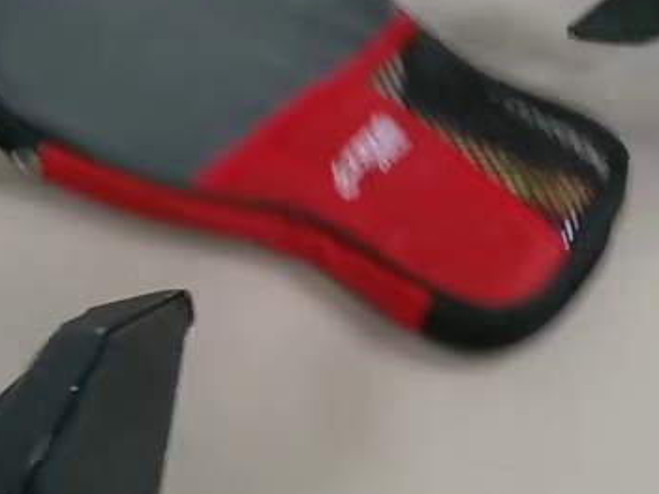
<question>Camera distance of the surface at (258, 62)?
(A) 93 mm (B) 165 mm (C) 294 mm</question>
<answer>(C) 294 mm</answer>
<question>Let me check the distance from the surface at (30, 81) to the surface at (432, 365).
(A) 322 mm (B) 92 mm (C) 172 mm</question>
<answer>(C) 172 mm</answer>
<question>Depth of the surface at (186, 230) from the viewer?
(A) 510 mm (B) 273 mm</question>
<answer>(B) 273 mm</answer>
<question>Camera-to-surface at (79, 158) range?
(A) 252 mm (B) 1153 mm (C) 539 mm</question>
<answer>(A) 252 mm</answer>
